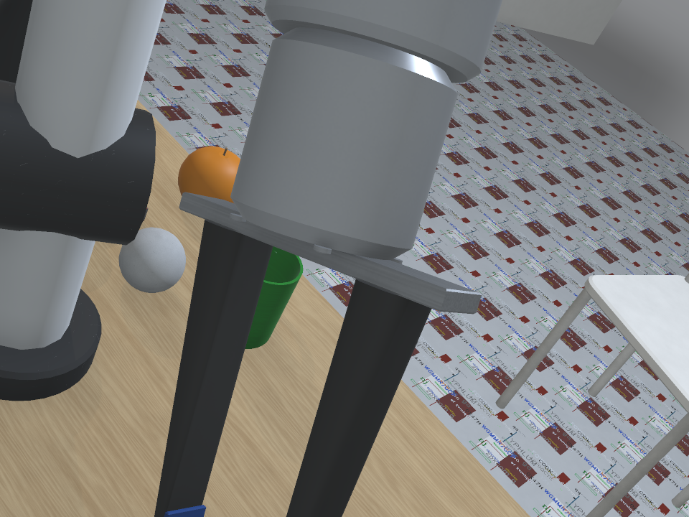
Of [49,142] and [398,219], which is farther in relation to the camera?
[49,142]

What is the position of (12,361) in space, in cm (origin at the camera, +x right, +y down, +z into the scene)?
(-27.2, 8.4, 68.9)

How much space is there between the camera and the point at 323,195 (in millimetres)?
220

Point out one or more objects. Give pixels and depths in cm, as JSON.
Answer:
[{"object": "ball", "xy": [153, 261], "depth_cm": 82.5}]

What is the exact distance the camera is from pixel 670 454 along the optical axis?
2410 millimetres

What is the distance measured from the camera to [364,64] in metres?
0.216

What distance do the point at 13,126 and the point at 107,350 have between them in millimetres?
274

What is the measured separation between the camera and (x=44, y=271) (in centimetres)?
65.3

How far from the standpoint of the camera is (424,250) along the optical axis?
2.702 metres

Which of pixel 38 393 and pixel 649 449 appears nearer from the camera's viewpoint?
pixel 38 393

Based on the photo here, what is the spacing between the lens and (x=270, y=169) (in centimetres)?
22.4

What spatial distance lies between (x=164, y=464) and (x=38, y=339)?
479 mm

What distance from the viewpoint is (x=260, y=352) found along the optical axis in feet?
2.851

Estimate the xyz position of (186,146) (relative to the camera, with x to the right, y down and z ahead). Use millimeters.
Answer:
(-488, -347, 2593)

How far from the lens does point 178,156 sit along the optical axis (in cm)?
108.0

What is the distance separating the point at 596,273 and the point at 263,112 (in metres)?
3.002

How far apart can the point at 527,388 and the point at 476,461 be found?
1.546m

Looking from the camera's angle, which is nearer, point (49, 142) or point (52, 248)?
point (49, 142)
